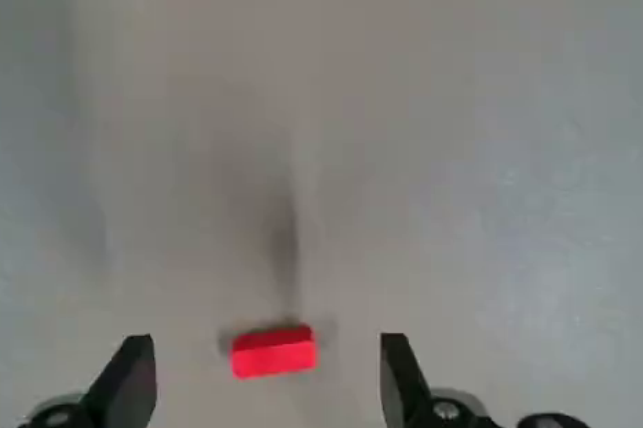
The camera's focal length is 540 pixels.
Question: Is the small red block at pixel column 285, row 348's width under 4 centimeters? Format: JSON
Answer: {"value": true}

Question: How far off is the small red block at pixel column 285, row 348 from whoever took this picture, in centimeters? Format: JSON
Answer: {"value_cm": 19.8}

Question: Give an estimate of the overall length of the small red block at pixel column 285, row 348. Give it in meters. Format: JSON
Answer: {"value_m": 0.031}

